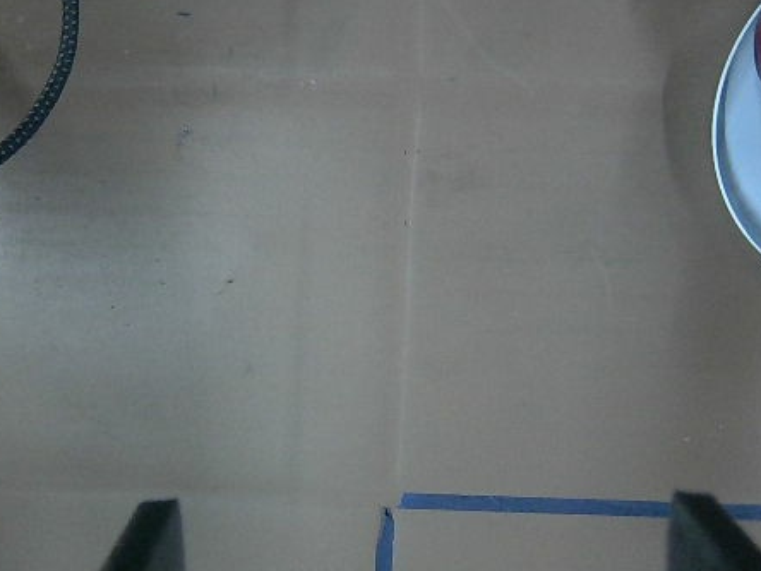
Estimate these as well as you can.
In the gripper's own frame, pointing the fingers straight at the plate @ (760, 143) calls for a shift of 19.1cm to the right and 7.3cm up.
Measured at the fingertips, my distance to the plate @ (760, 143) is 33.0cm.
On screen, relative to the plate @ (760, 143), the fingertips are lower.
